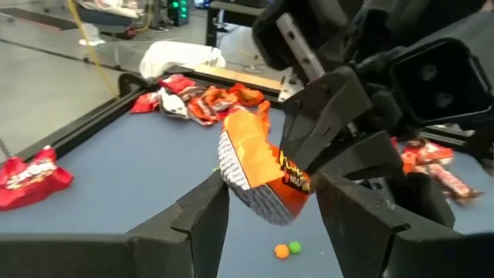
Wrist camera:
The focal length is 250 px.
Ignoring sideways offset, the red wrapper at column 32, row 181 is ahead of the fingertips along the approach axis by 0.161 m.
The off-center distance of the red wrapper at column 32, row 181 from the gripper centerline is 0.267 m to the left.
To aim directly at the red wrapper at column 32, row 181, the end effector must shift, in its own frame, down.
